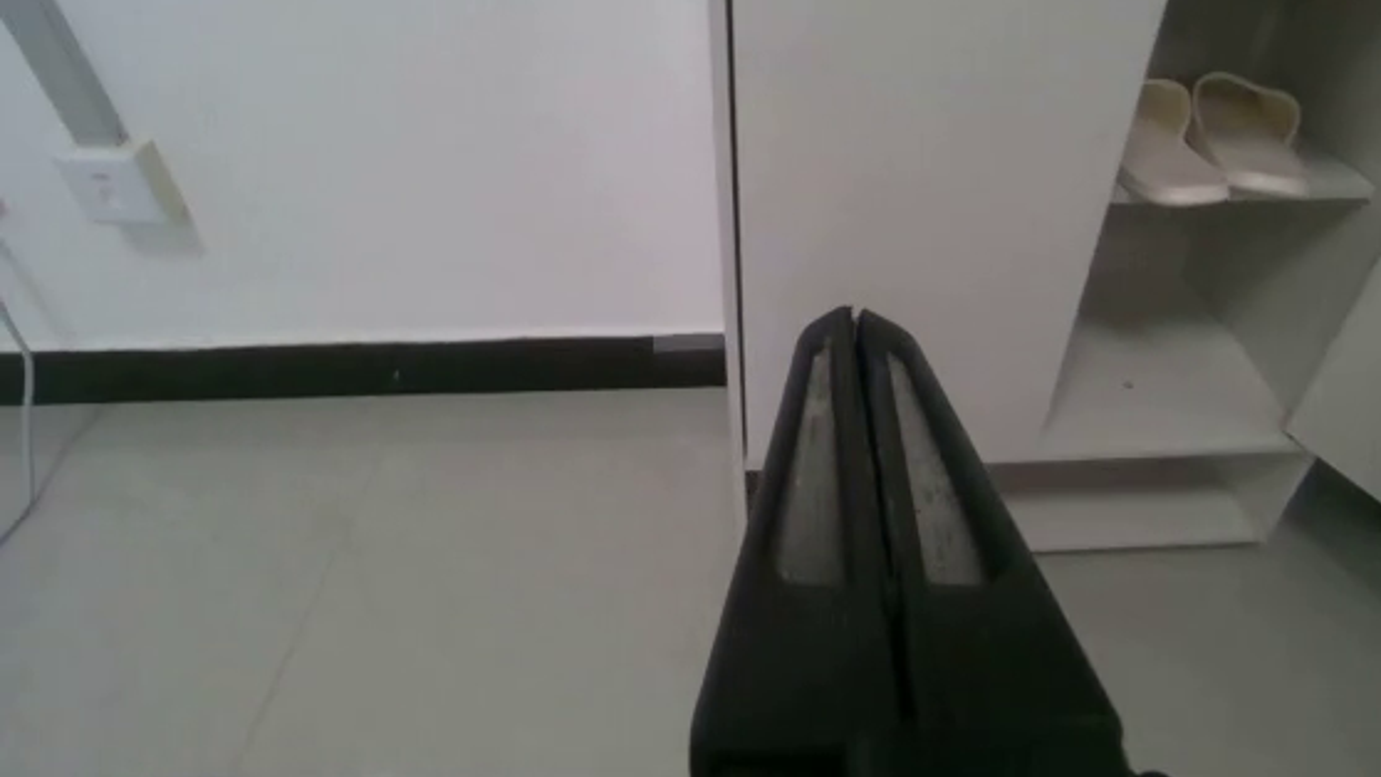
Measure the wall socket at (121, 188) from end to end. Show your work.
True span ≈ 7.7 cm
Endpoints: (117, 147), (125, 224)
Span in the image = √((125 − 117)² + (224 − 147)²) = 77 px
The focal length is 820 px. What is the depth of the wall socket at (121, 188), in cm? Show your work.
Depth = focal length × true span ÷ span in the image = 820 × 7.7 ÷ 77 = 82.0 cm
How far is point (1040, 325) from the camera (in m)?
0.62
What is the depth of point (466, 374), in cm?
95.4
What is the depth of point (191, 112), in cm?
75.5
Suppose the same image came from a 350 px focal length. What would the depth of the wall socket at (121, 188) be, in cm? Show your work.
Depth = focal length × true span ÷ span in the image = 350 × 7.7 ÷ 77 = 35.0 cm
